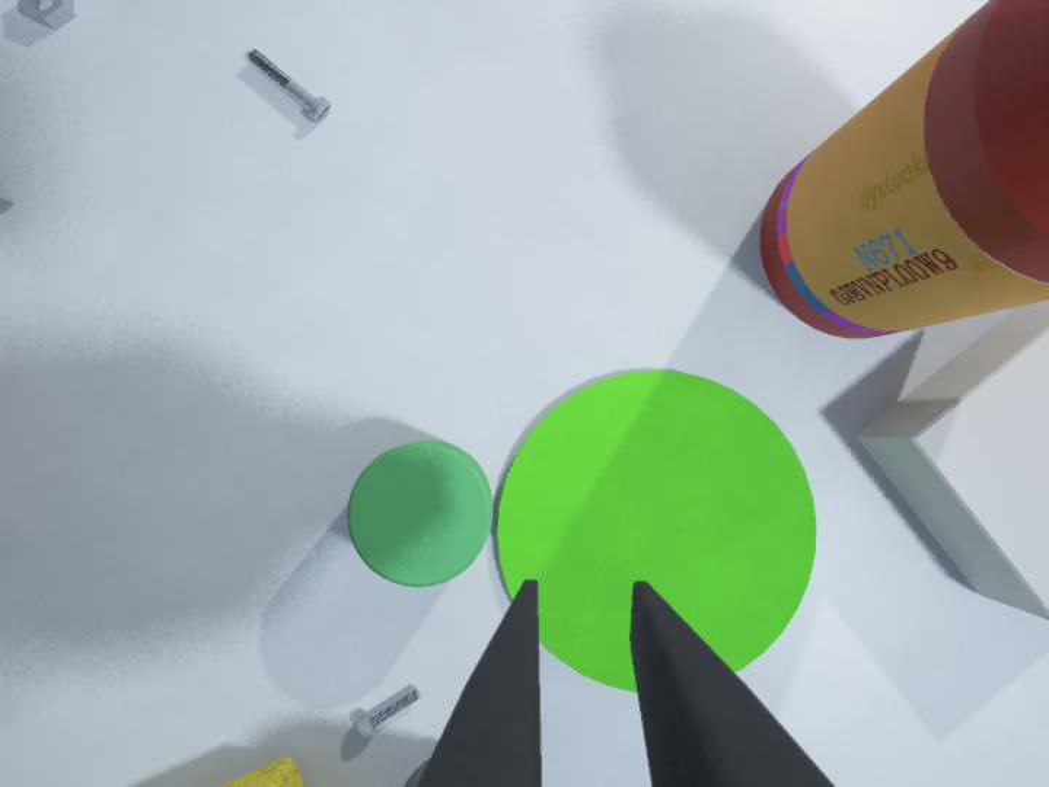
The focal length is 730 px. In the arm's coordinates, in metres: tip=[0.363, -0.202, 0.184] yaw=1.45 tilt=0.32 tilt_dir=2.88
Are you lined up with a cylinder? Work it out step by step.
Cylinder: at (420, 513)
Going straight down, the gripper lands at: (547, 530)
Gap right in the picture ≈ -0.036 m
Gap up in the picture ≈ 0.009 m
Picture right, in the arm's axes = (cos(yaw), sin(yaw)) = (cos(1.45), sin(1.45)) = (0.121, 0.993)
Picture up, in the arm's axes = (-sin(yaw), cos(yaw)) = (-0.993, 0.121)
Move = gap right * picture right + gap up * picture up = -0.036 * (0.121, 0.993) + 0.009 * (-0.993, 0.121) = (-0.013, -0.035) m
Goal = tip + move = (0.363, -0.202) + (-0.013, -0.035) = (0.350, -0.237) m
Length of the move = sqrt((-0.013)^2 + (-0.035)^2) = 0.037 m
Lined up (within 0.02 m)? 0.037 >= 0.02, so no
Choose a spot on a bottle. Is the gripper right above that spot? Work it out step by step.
Bottle: at (925, 190)
Going straight down, the gripper lands at: (547, 530)
Gap right in the picture ≈ 0.070 m
Gap up in the picture ≈ 0.081 m
Picture right, in the arm's axes = (cos(yaw), sin(yaw)) = (cos(1.45), sin(1.45)) = (0.121, 0.993)
Picture up, in the arm's axes = (-sin(yaw), cos(yaw)) = (-0.993, 0.121)
Move = gap right * picture right + gap up * picture up = 0.070 * (0.121, 0.993) + 0.081 * (-0.993, 0.121) = (-0.072, 0.079) m
Goal = tip + move = (0.363, -0.202) + (-0.072, 0.079) = (0.291, -0.123) m
Length of the move = sqrt((-0.072)^2 + 0.079^2) = 0.107 m
Lined up (within 0.02 m)? 0.107 >= 0.02, so no
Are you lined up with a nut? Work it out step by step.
Nut: at (51, 13)
Going straight down, the gripper lands at: (547, 530)
Gap right in the picture ≈ -0.154 m
Gap up in the picture ≈ 0.157 m
Picture right, in the arm's axes = (cos(yaw), sin(yaw)) = (cos(1.45), sin(1.45)) = (0.121, 0.993)
Picture up, in the arm's axes = (-sin(yaw), cos(yaw)) = (-0.993, 0.121)
Move = gap right * picture right + gap up * picture up = -0.154 * (0.121, 0.993) + 0.157 * (-0.993, 0.121) = (-0.175, -0.134) m
Goal = tip + move = (0.363, -0.202) + (-0.175, -0.134) = (0.188, -0.336) m
Length of the move = sqrt((-0.175)^2 + (-0.134)^2) = 0.220 m
Lined up (within 0.02 m)? 0.220 >= 0.02, so no
